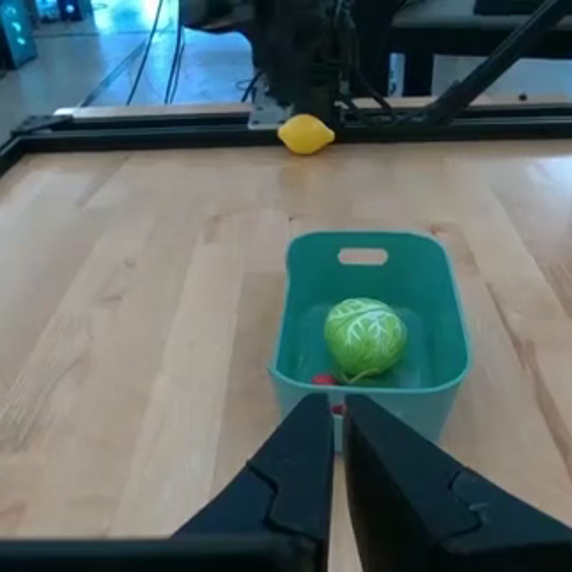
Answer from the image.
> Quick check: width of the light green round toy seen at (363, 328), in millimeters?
45mm
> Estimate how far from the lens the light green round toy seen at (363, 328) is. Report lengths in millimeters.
327mm
